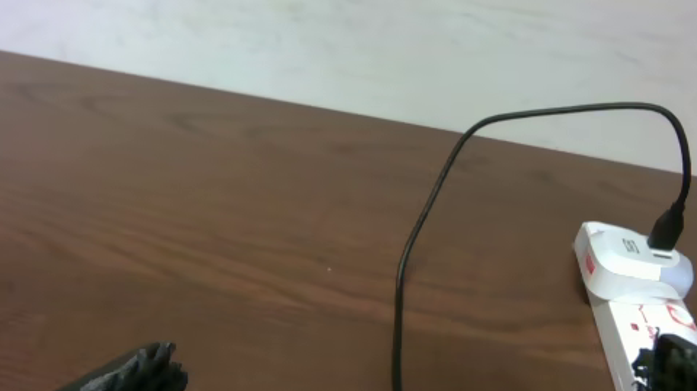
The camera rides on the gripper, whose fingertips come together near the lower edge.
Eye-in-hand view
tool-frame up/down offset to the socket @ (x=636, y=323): 12 cm down.
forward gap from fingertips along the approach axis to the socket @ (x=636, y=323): 18 cm.
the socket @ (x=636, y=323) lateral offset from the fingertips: 15 cm right.
